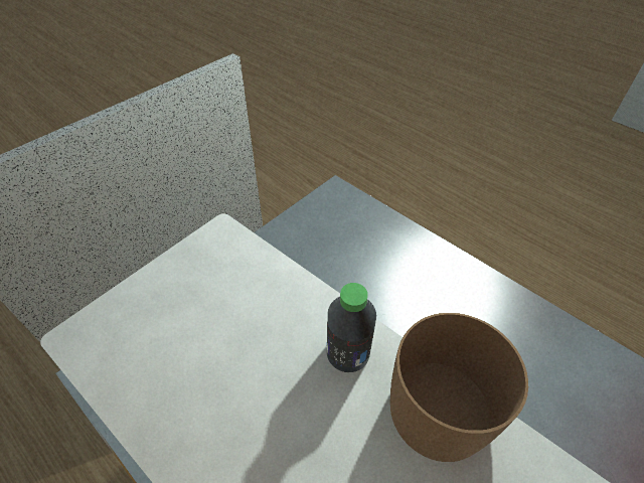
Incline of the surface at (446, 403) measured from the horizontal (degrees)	0
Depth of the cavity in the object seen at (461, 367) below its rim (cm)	10.5
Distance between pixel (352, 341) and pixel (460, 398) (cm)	15.4
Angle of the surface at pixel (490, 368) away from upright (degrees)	3
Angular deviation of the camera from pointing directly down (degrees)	42
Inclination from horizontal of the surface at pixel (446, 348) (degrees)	86
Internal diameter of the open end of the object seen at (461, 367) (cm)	12.4
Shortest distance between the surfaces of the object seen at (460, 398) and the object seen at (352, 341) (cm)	3.7
